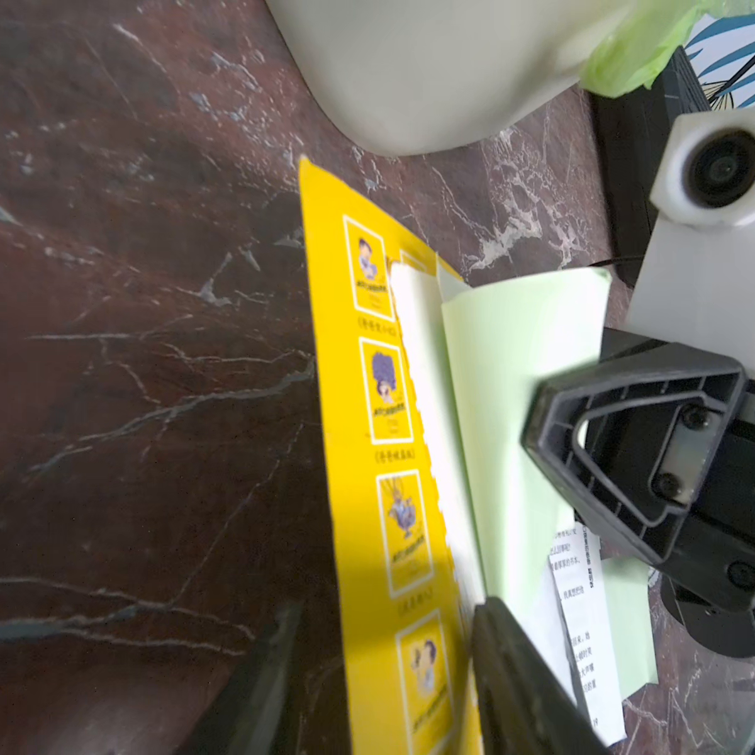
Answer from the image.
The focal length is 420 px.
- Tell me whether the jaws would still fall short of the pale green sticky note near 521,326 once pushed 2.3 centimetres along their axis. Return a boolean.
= True
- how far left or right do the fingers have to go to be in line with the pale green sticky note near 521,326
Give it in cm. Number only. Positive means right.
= +3.2
